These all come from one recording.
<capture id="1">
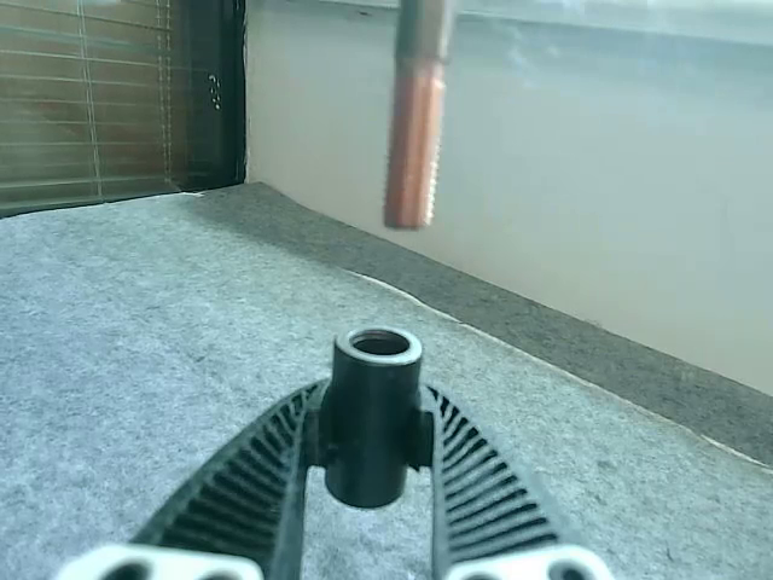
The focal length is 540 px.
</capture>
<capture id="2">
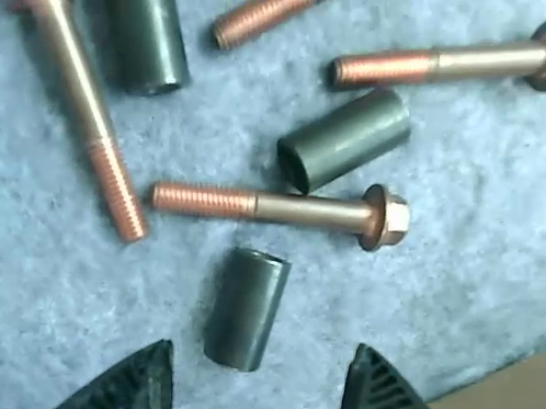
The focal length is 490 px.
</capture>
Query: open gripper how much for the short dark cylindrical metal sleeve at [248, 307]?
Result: Approximately 0.7 in
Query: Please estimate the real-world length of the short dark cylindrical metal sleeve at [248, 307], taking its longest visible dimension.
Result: Approximately 1.4 in
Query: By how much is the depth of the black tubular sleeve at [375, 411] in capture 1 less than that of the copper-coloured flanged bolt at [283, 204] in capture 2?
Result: 1.2 in
